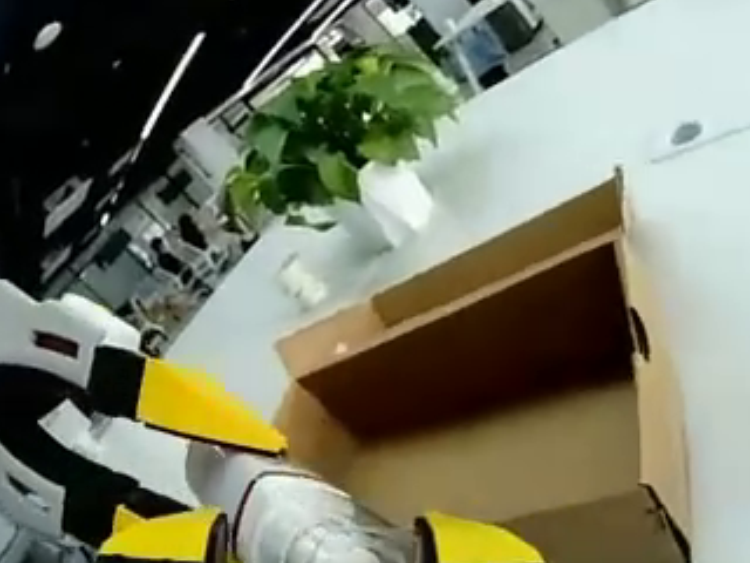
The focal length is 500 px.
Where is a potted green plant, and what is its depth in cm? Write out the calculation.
Position in the image: (333, 146)
Edge pixels: (255, 117), (416, 159)
Span in the image = sqrt((416 - 255)**2 + (159 - 117)**2) = 166 px
Real span ~ 23.3 cm
Depth = focal length * real span / span in the image = 500 * 23.3 / 166 = 70.2 cm
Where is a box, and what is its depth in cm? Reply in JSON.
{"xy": [500, 388], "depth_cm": 34.1}
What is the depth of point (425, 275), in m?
0.493
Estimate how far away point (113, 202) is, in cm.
557.0
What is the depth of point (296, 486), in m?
0.116
